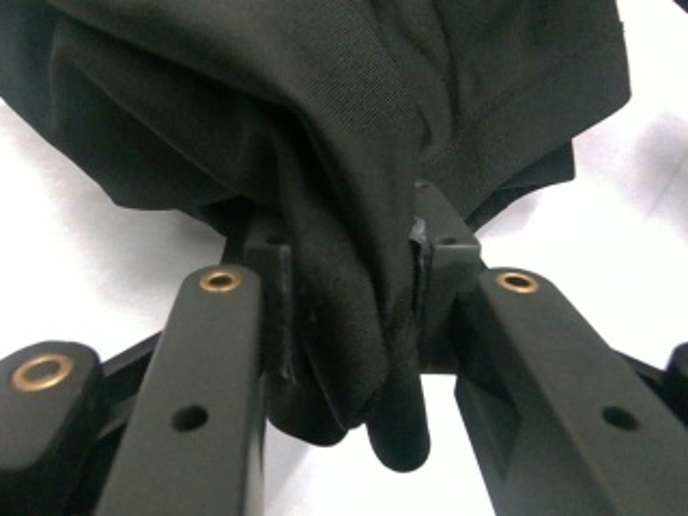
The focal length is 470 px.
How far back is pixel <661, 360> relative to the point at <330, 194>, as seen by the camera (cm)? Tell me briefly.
About 13.2 centimeters.
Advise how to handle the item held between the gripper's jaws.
Keep a firm grip and lift slowly.
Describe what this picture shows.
A gripper's two jaws are pinching a bunched-up piece of dark fabric above a white surface.
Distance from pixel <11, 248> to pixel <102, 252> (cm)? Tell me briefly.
Straight line: 2.5 centimeters.
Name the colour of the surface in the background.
White.
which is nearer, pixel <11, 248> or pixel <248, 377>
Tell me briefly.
Pixel <248, 377>.
